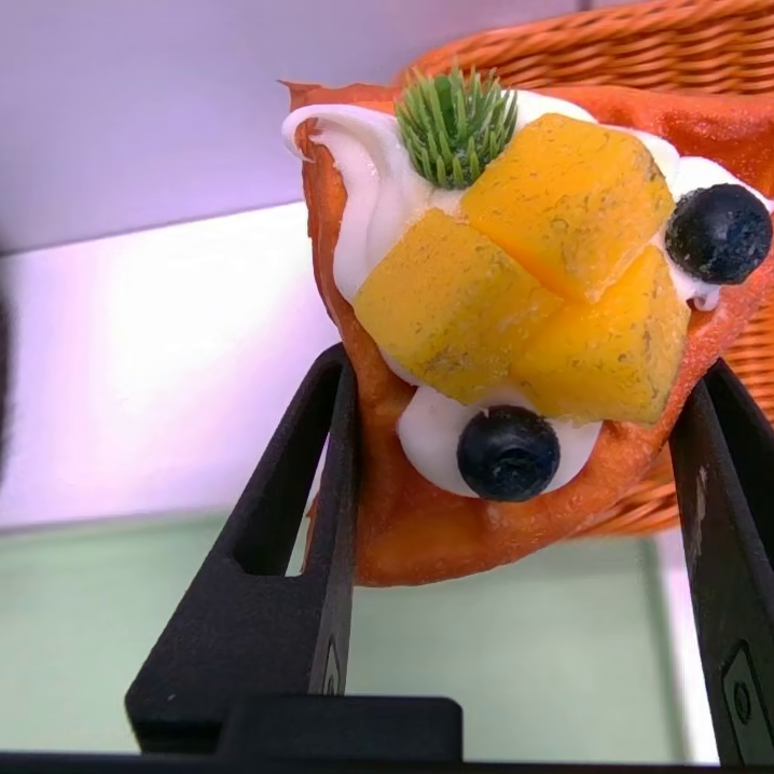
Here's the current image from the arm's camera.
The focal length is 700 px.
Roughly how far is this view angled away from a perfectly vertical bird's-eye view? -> 25 degrees
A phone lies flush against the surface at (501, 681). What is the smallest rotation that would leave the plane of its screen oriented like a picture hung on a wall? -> 89 degrees
